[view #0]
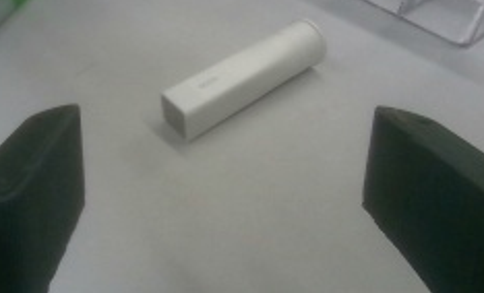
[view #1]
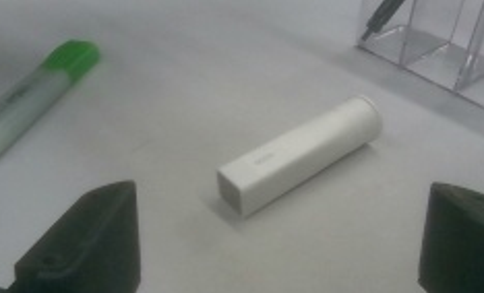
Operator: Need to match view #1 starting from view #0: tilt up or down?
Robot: up
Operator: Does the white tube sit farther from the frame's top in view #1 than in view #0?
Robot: yes
